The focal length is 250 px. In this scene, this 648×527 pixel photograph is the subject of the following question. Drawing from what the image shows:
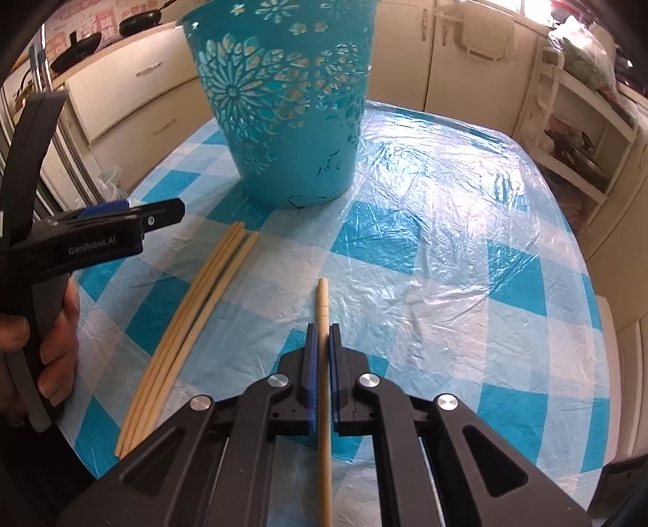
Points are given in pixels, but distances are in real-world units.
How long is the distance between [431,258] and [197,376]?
15.9cm

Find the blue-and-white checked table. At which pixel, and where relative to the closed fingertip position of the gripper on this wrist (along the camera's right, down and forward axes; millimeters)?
(445, 226), offset (90, -70, 41)

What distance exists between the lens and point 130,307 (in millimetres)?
140

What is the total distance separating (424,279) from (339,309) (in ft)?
0.185

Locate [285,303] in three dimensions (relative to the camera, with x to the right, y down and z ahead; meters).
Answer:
(-0.022, 0.018, 0.141)

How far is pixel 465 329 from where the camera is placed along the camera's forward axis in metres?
0.124

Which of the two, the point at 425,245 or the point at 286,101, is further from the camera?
the point at 425,245

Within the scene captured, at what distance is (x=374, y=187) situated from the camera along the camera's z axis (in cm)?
19.7

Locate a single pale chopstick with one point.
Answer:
(322, 300)

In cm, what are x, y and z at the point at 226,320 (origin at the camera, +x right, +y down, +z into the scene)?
(-5.6, 2.8, 13.5)

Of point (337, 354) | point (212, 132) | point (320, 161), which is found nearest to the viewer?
point (337, 354)

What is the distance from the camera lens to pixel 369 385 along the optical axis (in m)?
0.073

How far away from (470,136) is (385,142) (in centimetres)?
13.4

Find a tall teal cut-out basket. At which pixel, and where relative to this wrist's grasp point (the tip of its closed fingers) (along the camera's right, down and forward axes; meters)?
[283, 101], offset (-0.023, -0.127, -0.020)

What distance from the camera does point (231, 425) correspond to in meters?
0.062

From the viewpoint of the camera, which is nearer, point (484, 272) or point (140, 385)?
point (140, 385)

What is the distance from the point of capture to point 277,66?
9.0 centimetres

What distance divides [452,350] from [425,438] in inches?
2.71

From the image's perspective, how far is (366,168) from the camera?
213 millimetres

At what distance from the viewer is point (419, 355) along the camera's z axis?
0.388 ft
